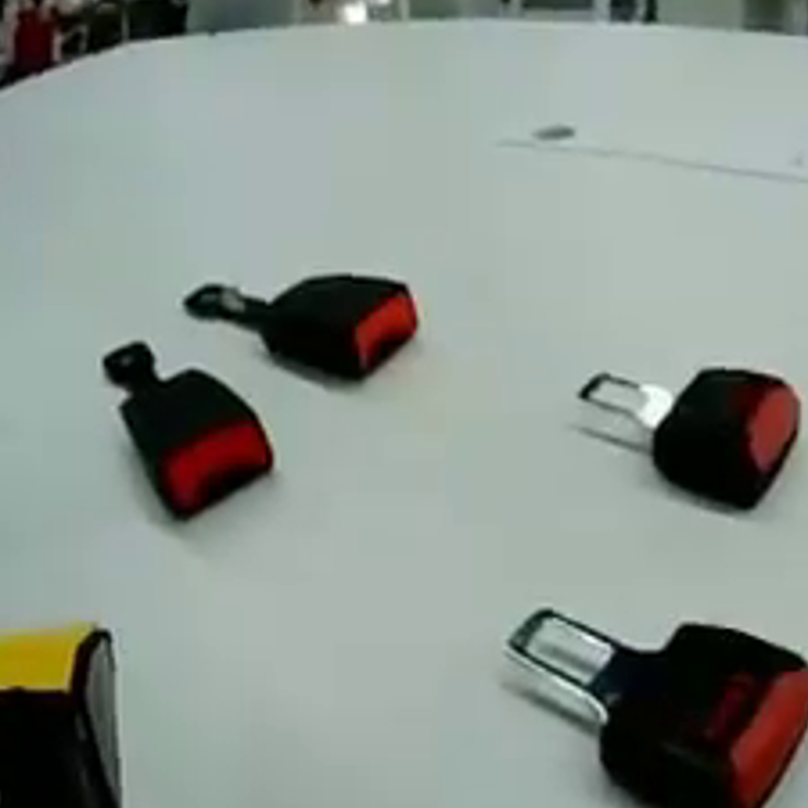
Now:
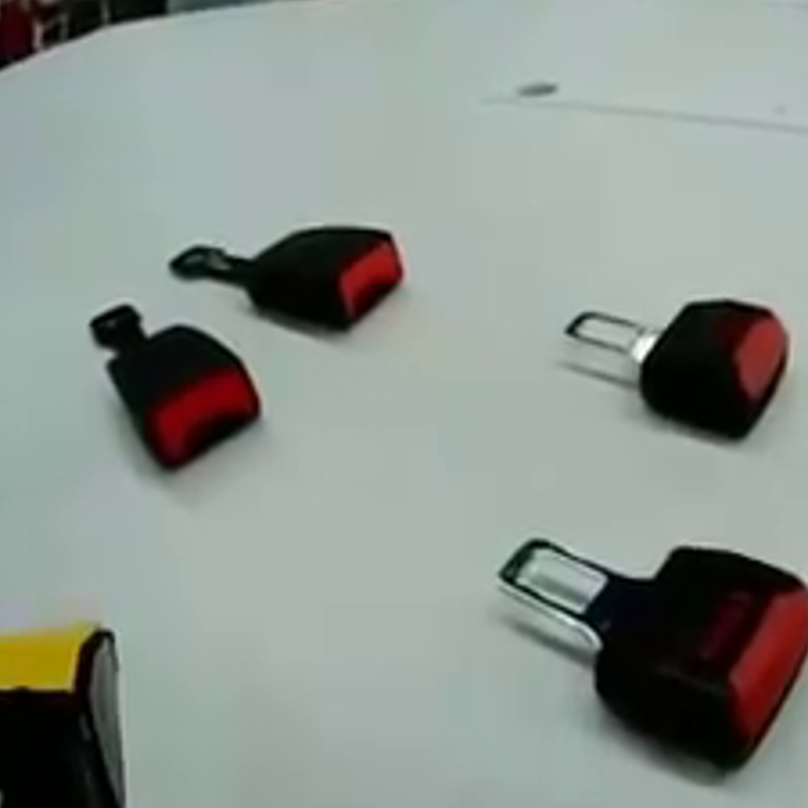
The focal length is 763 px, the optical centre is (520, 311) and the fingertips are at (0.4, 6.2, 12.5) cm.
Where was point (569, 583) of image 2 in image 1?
[576, 653]
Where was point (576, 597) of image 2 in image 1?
[583, 668]
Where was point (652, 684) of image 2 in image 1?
[656, 759]
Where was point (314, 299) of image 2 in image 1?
[328, 348]
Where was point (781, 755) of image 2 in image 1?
out of view
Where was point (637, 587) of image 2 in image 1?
[644, 659]
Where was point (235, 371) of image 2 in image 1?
[248, 422]
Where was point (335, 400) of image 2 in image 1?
[349, 454]
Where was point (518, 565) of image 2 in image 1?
[527, 634]
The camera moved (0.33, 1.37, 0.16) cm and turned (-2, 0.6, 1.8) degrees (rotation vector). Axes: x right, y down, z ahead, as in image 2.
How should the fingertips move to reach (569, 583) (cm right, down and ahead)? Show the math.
Same point in image 1: (576, 653)
Lens distortion: too large to triangulate
Depth ≈ 21.5 cm
Right of the camera ≈ 1.4 cm
Down from the camera ≈ 8.0 cm
Offset = (right, down, depth) − fingertips = (1.4, 8.0, 21.5) − (0.4, 6.2, 12.5) = (1.0, 1.8, 9.0) cm
Is that point where the fingertips would close? no
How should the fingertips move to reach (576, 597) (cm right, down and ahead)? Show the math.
Same point in image 1: (583, 668)
Lens distortion: too large to triangulate
Depth ≈ 20.9 cm
Right of the camera ≈ 1.6 cm
Down from the camera ≈ 8.3 cm
Offset = (right, down, depth) − fingertips = (1.6, 8.3, 20.9) − (0.4, 6.2, 12.5) = (1.2, 2.1, 8.4) cm
Is that point where the fingertips would close? no
